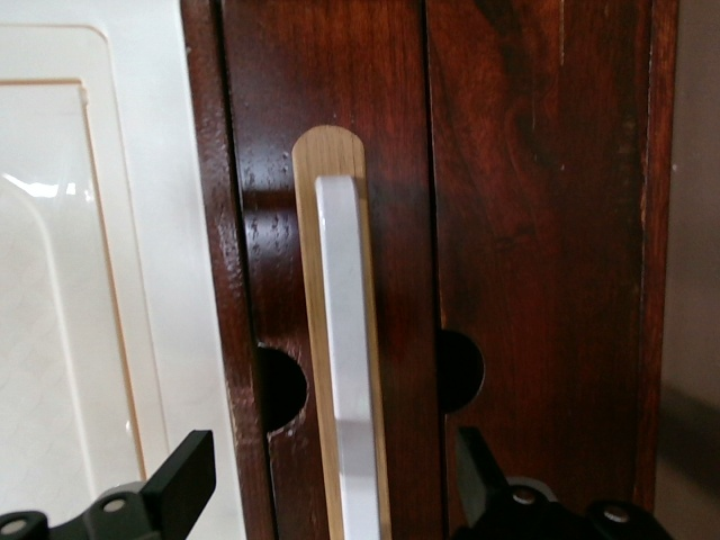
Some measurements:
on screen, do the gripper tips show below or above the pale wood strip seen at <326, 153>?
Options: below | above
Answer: below
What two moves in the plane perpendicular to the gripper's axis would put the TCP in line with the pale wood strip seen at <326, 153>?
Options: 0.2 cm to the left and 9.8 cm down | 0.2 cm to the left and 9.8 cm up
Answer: 0.2 cm to the left and 9.8 cm up
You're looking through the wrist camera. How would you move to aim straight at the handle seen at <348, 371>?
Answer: 0.7 cm to the right and 1.7 cm up
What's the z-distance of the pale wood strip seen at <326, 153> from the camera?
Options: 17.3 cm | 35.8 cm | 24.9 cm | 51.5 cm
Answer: 17.3 cm
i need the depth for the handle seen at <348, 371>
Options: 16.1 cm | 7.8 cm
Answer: 16.1 cm
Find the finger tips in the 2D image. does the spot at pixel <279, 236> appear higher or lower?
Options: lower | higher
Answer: higher
